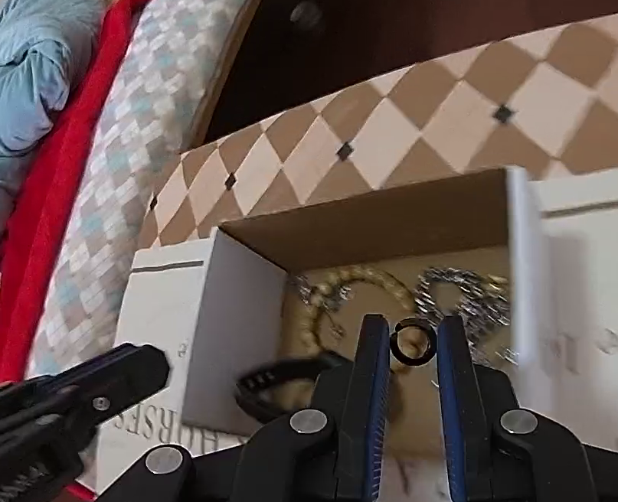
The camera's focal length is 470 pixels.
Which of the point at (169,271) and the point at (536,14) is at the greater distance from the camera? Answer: Farther: the point at (536,14)
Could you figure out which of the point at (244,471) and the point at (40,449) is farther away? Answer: Probably the point at (40,449).
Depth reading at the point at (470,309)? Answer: Estimated at 0.239 metres.
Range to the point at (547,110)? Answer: It's about 0.256 metres away.
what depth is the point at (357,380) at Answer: Maybe 0.095 metres.
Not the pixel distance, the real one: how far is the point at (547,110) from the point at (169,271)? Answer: The distance is about 0.336 metres.
